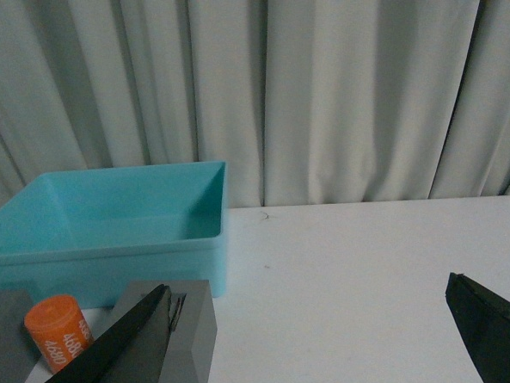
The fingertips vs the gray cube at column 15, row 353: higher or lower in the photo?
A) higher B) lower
A) higher
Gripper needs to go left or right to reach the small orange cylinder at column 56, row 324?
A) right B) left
B) left
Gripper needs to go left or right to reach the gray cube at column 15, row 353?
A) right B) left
B) left
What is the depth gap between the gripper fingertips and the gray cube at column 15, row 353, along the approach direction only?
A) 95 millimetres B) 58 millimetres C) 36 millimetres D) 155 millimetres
D) 155 millimetres
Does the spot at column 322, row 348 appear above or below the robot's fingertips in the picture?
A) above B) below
B) below
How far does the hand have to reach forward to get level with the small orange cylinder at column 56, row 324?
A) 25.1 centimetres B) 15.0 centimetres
B) 15.0 centimetres
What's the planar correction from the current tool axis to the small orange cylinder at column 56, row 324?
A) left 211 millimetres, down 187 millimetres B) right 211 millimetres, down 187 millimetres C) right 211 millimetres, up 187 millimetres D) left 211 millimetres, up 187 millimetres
A) left 211 millimetres, down 187 millimetres
